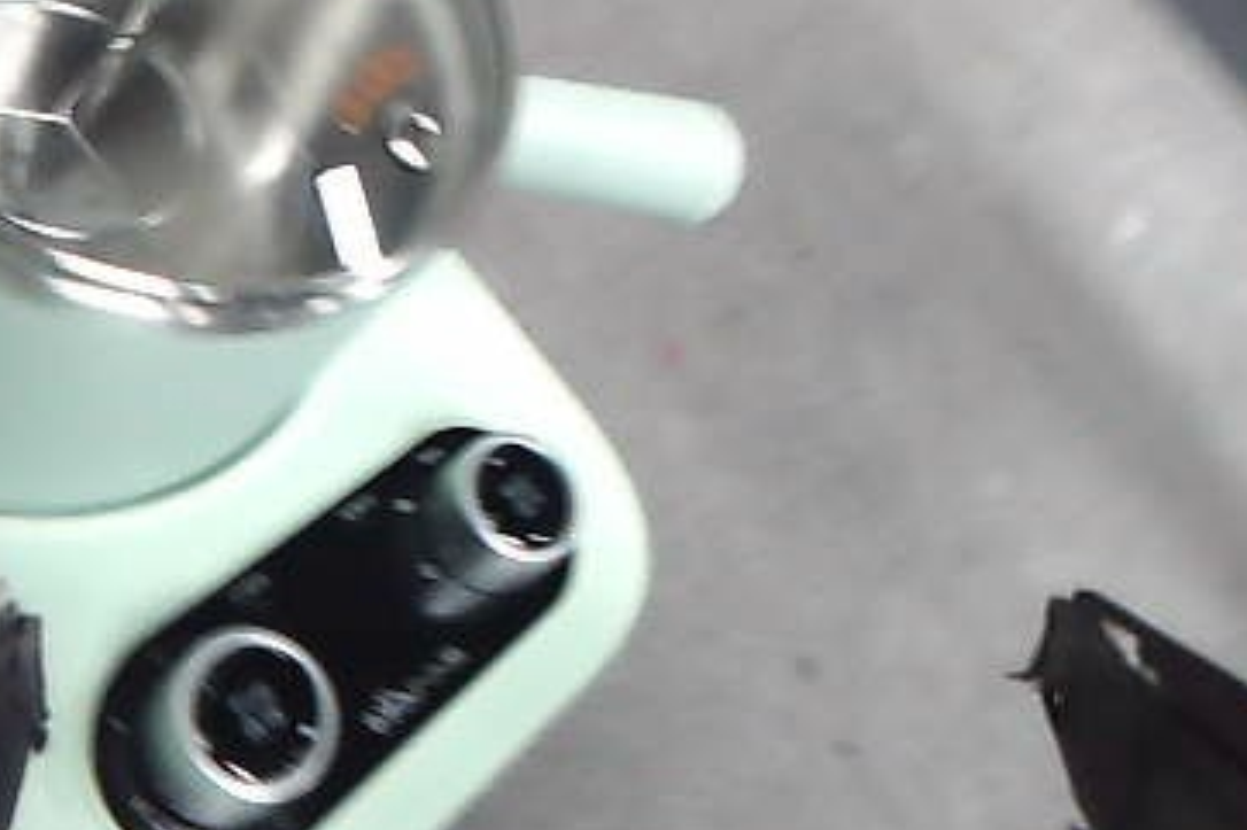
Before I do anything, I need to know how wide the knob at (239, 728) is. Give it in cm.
3.6 cm.
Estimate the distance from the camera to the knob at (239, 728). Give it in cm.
29.6 cm.
